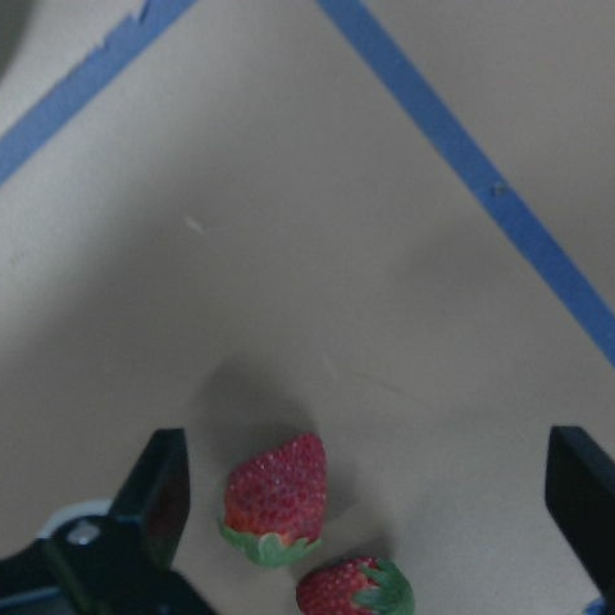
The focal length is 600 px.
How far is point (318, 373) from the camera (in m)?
0.187
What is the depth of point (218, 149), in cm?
17.3
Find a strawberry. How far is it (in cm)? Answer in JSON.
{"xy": [276, 492], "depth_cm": 17.1}
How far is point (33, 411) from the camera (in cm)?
19.1
